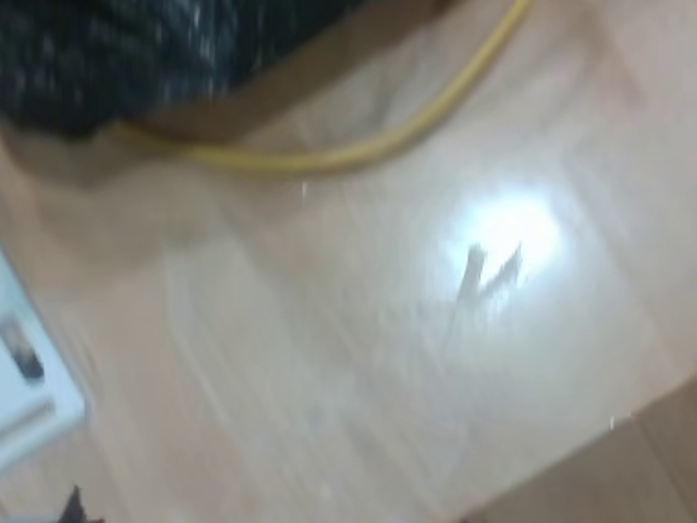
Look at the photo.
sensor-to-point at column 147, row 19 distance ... 39 cm.
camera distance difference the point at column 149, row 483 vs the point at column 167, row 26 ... 7 cm.
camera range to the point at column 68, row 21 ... 39 cm.
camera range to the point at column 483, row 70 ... 44 cm.
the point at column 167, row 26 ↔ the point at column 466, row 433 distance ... 19 cm.
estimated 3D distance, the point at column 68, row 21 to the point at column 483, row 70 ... 16 cm.
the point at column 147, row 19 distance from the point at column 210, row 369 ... 14 cm.
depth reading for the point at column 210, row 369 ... 46 cm.
